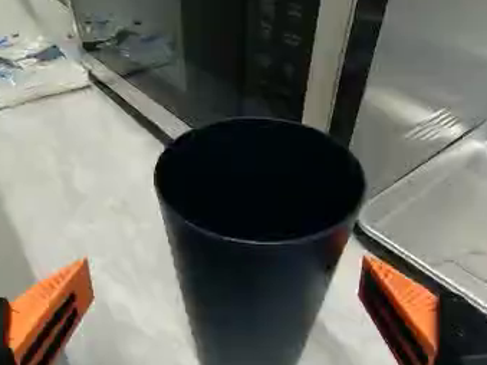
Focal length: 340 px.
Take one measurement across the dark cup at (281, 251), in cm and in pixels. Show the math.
Actual size ≈ 7.7 cm
Opposite edges: (178, 278), (349, 234)
Size in pixels = √((349 − 178)² + (278 − 234)²) = 177 px
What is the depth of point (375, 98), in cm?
23.3
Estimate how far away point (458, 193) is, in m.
0.392
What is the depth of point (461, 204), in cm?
37.9
